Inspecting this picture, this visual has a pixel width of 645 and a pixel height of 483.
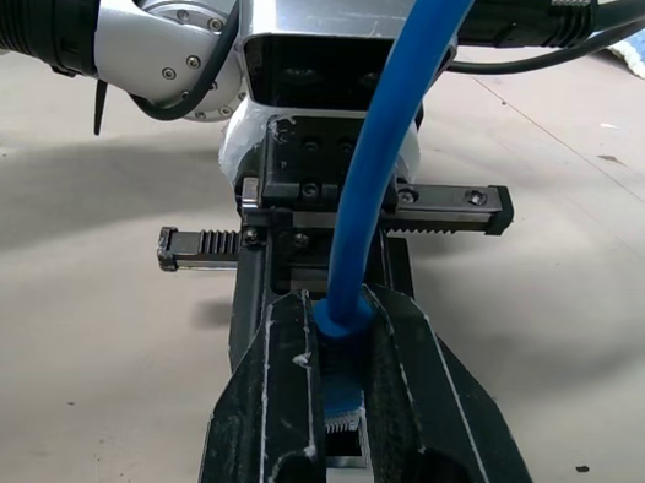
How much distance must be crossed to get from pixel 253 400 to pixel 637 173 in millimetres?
310

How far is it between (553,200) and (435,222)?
149mm

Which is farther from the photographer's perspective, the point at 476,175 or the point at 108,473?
the point at 476,175

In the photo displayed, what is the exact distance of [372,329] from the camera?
0.262 ft

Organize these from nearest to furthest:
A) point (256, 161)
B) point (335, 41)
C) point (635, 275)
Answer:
1. point (335, 41)
2. point (256, 161)
3. point (635, 275)

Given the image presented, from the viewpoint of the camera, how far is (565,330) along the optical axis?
0.19 m

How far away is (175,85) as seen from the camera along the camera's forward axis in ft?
0.62

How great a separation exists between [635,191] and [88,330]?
0.29m

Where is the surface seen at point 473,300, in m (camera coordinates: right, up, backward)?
(0.061, -0.024, -0.200)

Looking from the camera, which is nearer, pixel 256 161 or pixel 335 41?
pixel 335 41

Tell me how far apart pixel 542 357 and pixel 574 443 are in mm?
33

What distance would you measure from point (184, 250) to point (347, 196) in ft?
0.37

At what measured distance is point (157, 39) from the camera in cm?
17.5

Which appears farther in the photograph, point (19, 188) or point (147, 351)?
point (19, 188)

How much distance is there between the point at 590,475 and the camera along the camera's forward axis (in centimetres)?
15.0

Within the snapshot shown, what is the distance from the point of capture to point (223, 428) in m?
0.06

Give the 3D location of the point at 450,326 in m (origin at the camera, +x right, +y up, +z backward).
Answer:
(0.049, -0.033, -0.188)

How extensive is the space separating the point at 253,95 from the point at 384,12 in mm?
44

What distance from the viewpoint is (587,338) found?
191mm

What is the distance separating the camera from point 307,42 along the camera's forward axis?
10.6cm

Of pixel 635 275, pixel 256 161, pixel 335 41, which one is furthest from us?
pixel 635 275

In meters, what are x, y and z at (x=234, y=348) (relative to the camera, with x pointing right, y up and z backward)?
(-0.023, -0.028, -0.124)

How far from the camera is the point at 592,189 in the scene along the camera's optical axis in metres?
0.28
